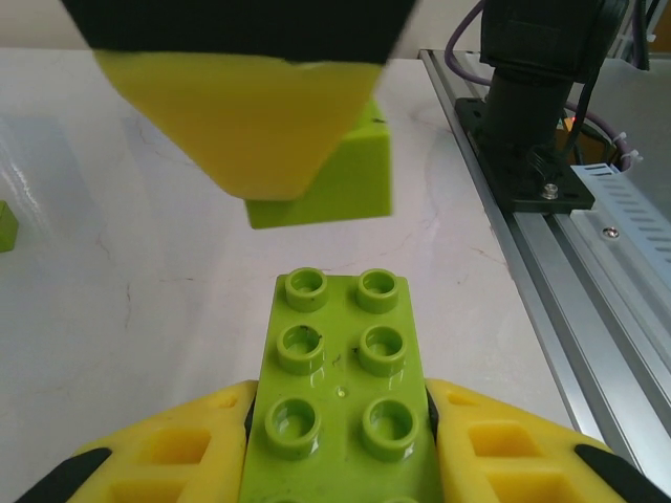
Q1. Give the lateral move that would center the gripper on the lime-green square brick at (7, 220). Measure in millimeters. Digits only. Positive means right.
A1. -216

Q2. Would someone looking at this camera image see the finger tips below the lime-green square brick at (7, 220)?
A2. yes

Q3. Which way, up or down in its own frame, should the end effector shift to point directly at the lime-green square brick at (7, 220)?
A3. down

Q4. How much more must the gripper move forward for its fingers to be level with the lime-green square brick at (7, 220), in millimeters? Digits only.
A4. 176

